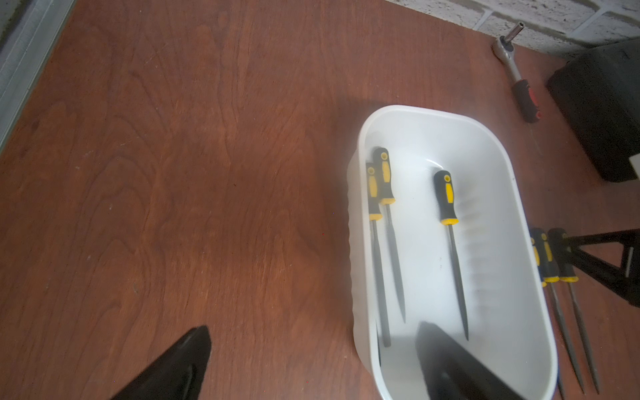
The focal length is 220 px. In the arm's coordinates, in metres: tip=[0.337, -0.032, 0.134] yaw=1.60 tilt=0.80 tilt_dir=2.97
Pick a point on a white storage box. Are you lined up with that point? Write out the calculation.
White storage box: pixel (360, 145)
Where the gripper would land if it went straight down: (290, 301)
Offset right in the picture ≈ 0.056 m
Offset up in the picture ≈ 0.130 m
Picture right, in the arm's axes = (cos(yaw), sin(yaw)) = (cos(1.60), sin(1.60)) = (-0.029, 1.000)
Picture up, in the arm's axes = (-sin(yaw), cos(yaw)) = (-1.000, -0.029)
Move = offset right · picture right + offset up · picture up = 0.056 · (-0.029, 1.000) + 0.130 · (-1.000, -0.029) = (-0.132, 0.052) m
Goal = tip + move = (0.337, -0.032) + (-0.132, 0.052) = (0.205, 0.020) m
Distance to move = √((-0.132)² + 0.052²) = 0.142 m
Lined up (within 0.02 m)? 0.142 ≥ 0.02, so no
